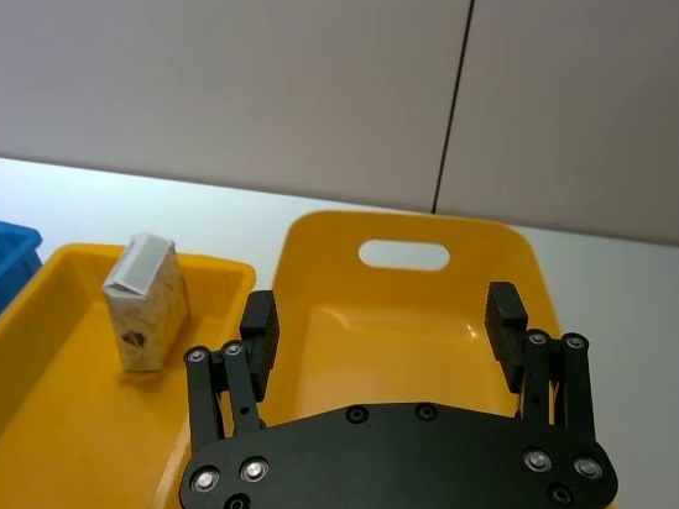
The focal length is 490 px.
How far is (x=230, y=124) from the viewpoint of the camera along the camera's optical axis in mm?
577

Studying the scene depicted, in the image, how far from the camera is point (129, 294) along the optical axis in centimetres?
35.1

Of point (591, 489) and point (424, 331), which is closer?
point (591, 489)

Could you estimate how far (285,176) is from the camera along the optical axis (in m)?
0.617

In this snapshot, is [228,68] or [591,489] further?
[228,68]

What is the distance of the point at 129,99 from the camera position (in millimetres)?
578

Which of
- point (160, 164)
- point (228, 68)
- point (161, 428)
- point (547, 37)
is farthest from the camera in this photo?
point (160, 164)

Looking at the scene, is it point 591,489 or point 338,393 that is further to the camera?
point 338,393

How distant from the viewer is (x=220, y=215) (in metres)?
0.590

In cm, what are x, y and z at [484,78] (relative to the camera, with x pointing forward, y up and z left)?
(48.4, 17.9, -14.6)

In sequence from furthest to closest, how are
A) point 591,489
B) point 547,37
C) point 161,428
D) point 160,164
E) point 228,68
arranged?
point 160,164, point 228,68, point 547,37, point 161,428, point 591,489

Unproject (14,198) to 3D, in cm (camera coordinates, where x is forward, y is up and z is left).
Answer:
(59.0, 6.7, 38.5)

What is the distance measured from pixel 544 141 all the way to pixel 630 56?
113mm

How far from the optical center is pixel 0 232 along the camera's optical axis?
0.448 meters

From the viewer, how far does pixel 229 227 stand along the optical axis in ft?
1.886

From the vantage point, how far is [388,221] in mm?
415

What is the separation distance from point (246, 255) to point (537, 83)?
0.353 m

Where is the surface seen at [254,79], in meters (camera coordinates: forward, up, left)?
(0.534, 0.191, 0.093)

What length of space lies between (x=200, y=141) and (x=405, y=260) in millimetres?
287

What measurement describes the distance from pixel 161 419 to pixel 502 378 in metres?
0.288

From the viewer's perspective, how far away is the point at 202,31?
50.6 centimetres

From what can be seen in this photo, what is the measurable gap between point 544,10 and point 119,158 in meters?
0.524
